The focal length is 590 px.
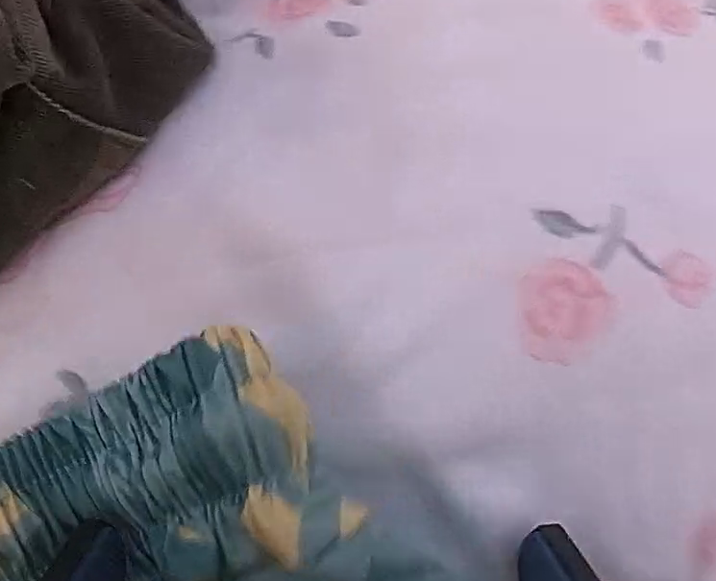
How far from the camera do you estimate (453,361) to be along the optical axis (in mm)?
104

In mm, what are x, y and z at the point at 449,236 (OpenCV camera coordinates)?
(17, -10, 109)

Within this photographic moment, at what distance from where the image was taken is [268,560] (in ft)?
0.296

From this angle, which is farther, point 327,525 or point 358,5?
point 358,5

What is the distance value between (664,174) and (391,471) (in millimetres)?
81

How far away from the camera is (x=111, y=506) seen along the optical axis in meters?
0.091

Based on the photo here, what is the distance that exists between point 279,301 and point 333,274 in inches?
0.45

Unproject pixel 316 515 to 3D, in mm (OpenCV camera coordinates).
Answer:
(-6, 36, 90)

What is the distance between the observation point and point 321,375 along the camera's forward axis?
107 mm

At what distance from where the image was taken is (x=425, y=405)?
103 millimetres

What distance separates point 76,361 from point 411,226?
7.3 centimetres

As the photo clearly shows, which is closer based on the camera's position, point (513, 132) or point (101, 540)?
point (101, 540)

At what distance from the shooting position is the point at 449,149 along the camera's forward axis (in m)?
0.112

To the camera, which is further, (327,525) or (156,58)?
(156,58)

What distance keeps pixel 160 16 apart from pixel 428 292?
0.084 meters

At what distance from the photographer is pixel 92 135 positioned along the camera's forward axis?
11.0 cm

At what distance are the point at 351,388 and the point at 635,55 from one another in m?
0.096

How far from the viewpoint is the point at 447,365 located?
0.342 ft

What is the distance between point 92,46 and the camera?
0.110m

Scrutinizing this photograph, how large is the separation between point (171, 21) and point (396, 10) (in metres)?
0.049

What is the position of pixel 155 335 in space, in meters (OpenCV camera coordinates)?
(-0.040, 0.008, 0.111)
